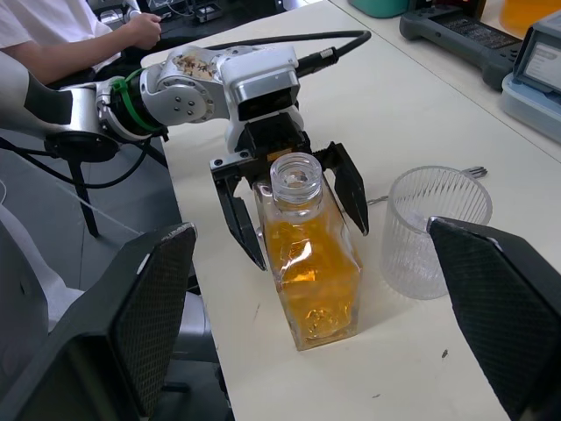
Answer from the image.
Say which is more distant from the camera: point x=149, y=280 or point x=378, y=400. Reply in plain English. Point x=378, y=400, I'd say.
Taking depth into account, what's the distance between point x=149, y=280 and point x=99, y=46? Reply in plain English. roughly 41.7 in
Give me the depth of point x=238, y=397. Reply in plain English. 10.2 in.
